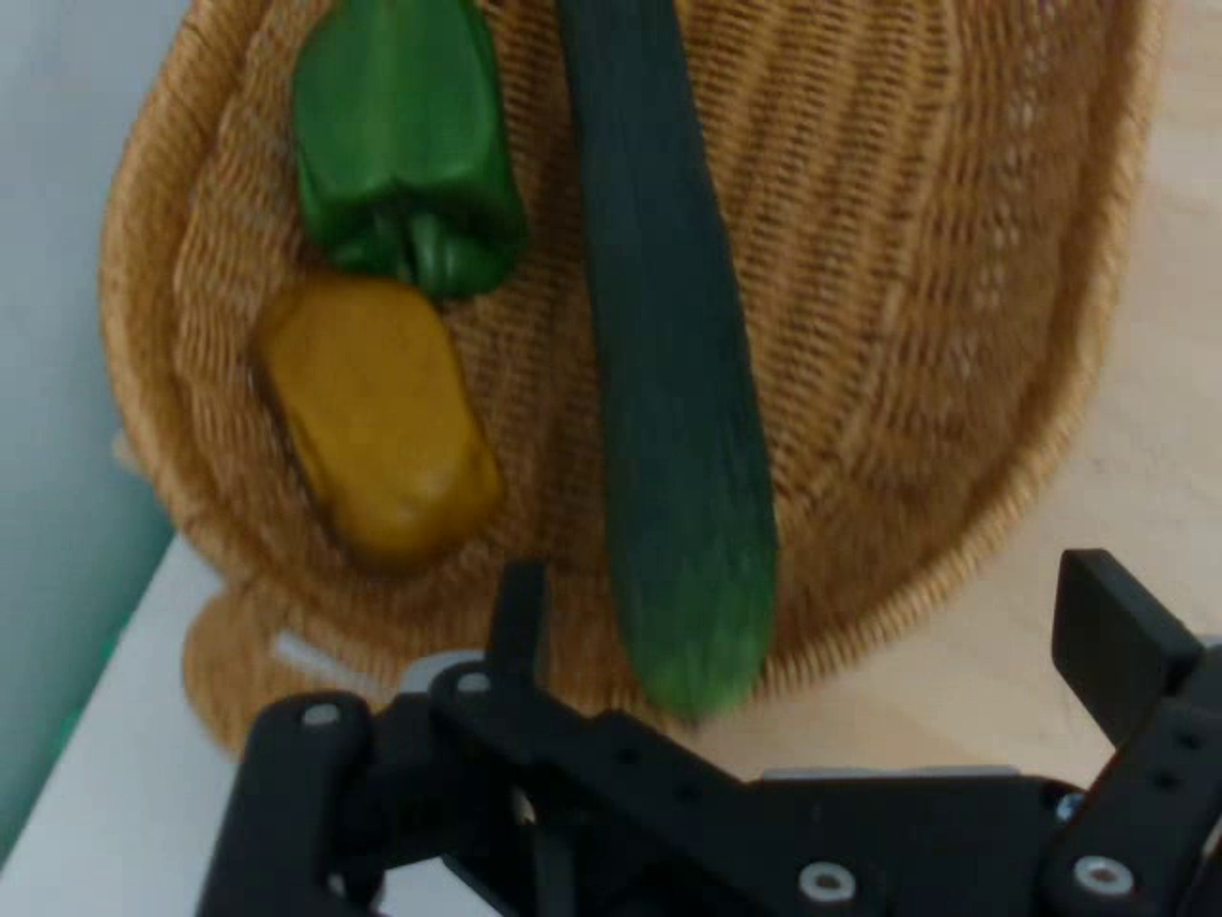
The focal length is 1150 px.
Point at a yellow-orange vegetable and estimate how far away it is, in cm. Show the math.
Pixel: (379, 423)
Endpoints: (325, 274), (437, 556)
Apparent size = √((437 - 325)² + (556 - 274)²) = 303 px
Actual size ≈ 8.7 cm
Distance = focal length · actual size / apparent size = 1150 · 8.7 / 303 = 33.0 cm
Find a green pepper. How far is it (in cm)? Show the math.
Pixel: (405, 144)
Endpoints: (297, 158), (506, 140)
Apparent size = √((506 - 297)² + (158 - 140)²) = 210 px
Actual size ≈ 5.8 cm
Distance = focal length · actual size / apparent size = 1150 · 5.8 / 210 = 31.8 cm
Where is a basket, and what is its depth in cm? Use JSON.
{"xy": [919, 287], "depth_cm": 35.8}
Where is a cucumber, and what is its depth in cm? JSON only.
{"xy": [669, 363], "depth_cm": 27.4}
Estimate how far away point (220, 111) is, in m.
0.344
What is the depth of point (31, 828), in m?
0.337
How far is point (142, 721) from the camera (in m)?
0.343
